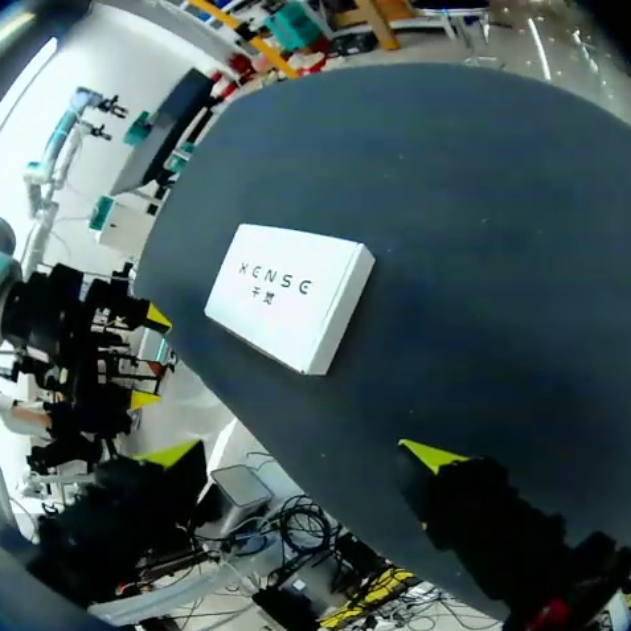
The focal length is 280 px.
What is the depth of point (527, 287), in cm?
19.2
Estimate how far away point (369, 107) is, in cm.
32.2
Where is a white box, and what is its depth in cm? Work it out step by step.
Pixel: (287, 287)
Edge pixels: (260, 351), (310, 234)
Apparent span = √((310 − 260)² + (351 − 234)²) = 127 px
Real span ≈ 14.7 cm
Distance = focal length × real span ÷ apparent span = 280 × 14.7 ÷ 127 = 32.4 cm
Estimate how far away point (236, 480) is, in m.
1.065
